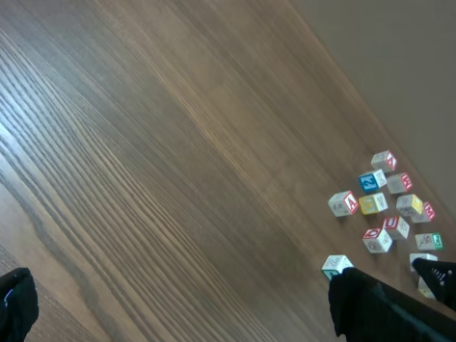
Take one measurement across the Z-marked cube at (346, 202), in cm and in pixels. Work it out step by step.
True span: about 4.2 cm
Endpoints: (330, 206), (357, 201)
Apparent span = sqrt((357 - 330)^2 + (206 - 201)^2) = 27 px
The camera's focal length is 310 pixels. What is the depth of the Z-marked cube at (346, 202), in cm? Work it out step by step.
Distance = focal length * true span / apparent span = 310 * 4.2 / 27 = 48.2 cm
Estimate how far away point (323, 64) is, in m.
0.619
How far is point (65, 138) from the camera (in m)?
0.351
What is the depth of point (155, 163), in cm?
39.4
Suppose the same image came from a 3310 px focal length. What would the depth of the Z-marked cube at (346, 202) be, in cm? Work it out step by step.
Distance = focal length * true span / apparent span = 3310 * 4.2 / 27 = 514.9 cm
